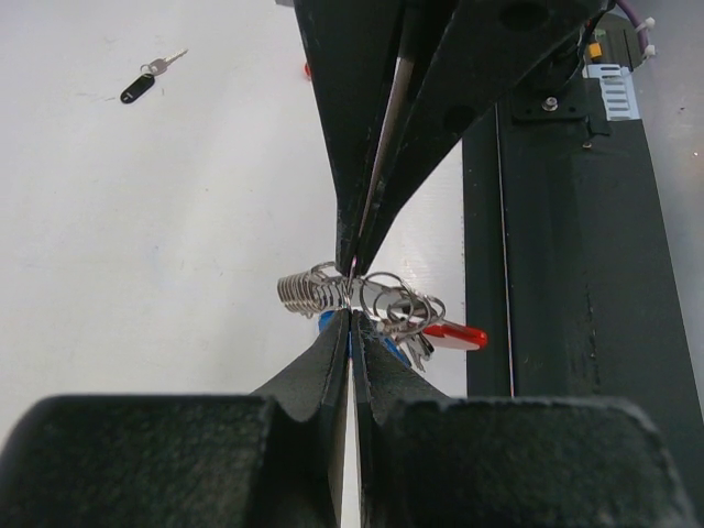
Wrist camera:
What depth would a depth sensor at the camera report for the spot at [451, 62]?
0.088 metres.

depth check: the spot at [476, 374] beyond the spot at [287, 127]? (Y/N)
N.

Find the distance between the spot at [132, 51] and the spot at [276, 163].
0.277 metres.

I'm trying to tell which is farther from the camera, the spot at [132, 51] or the spot at [136, 228].
The spot at [132, 51].

Estimate the camera's range to the spot at [125, 40].
0.550 metres.

distance camera the spot at [276, 163]
0.446 metres.

